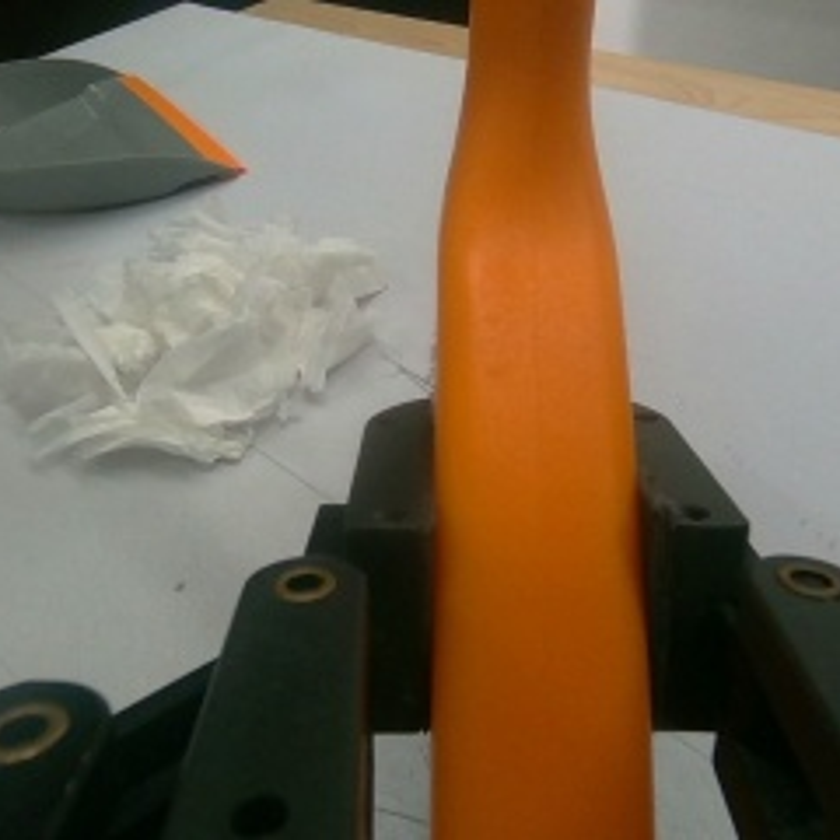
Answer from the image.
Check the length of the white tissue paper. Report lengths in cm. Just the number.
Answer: 13.4
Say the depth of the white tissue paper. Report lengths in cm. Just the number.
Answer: 25.3
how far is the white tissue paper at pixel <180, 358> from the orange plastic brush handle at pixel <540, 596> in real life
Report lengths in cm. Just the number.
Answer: 20.5
